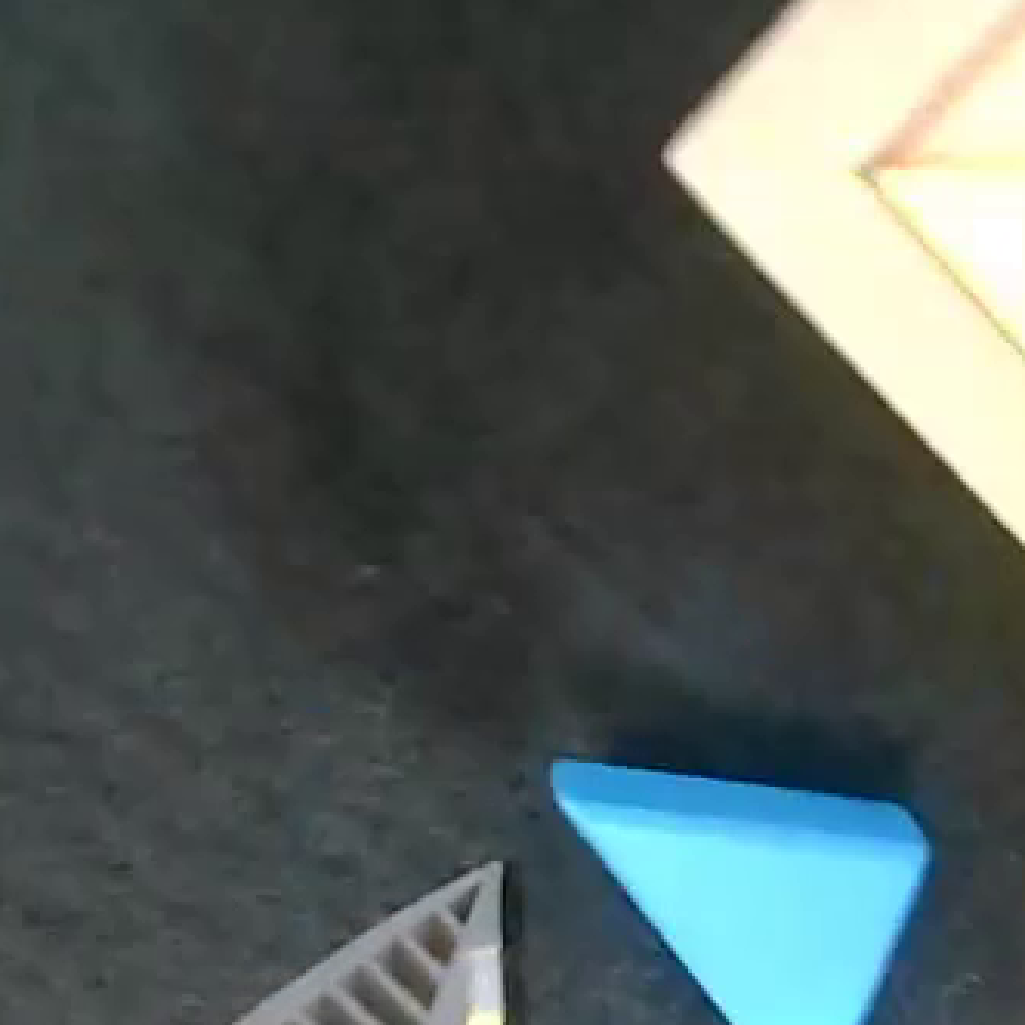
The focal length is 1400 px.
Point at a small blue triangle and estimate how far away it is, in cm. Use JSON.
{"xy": [773, 890], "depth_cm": 12.5}
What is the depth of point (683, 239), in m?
0.11
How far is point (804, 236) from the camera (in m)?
0.11
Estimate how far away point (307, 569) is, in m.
0.12
